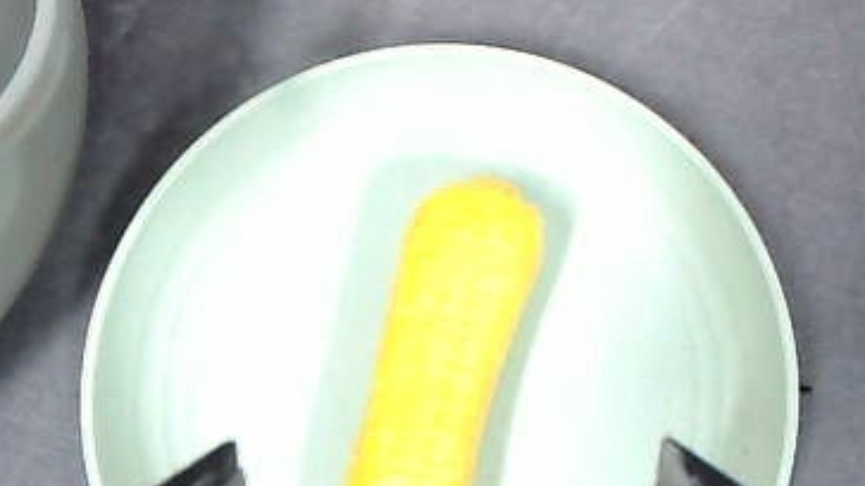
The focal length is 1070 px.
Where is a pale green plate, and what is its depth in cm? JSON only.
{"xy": [234, 329], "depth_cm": 32.9}
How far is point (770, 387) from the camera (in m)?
0.30
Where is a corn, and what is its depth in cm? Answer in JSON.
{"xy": [473, 241], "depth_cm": 29.5}
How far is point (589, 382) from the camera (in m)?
0.32
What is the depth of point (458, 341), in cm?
29.0
